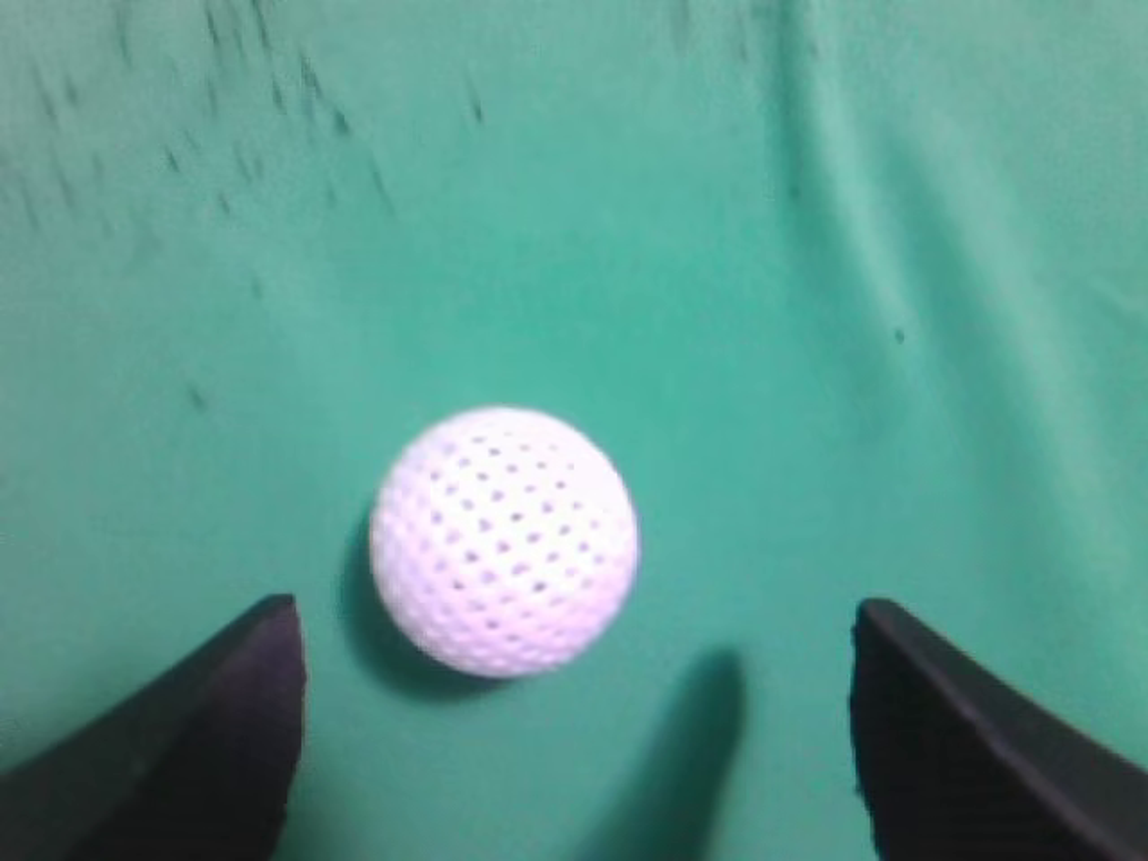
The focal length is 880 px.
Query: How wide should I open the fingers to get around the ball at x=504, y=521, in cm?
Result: 4.2
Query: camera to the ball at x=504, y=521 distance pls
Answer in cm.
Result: 13.0
